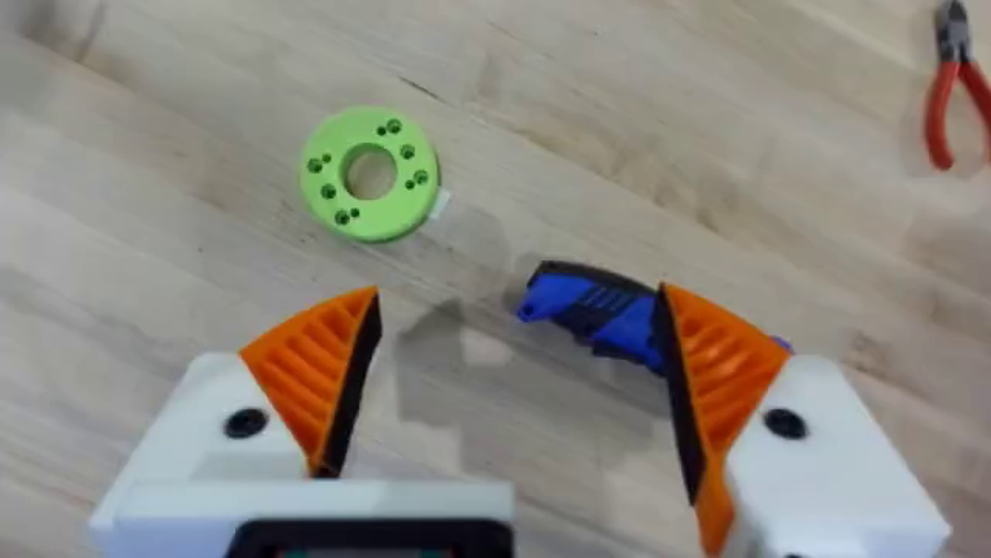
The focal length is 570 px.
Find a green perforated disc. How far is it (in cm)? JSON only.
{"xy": [377, 219], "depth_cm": 36.9}
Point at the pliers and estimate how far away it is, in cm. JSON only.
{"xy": [957, 64], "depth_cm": 42.0}
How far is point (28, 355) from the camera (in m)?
0.37
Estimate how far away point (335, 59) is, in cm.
39.4
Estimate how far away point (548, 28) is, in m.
0.41
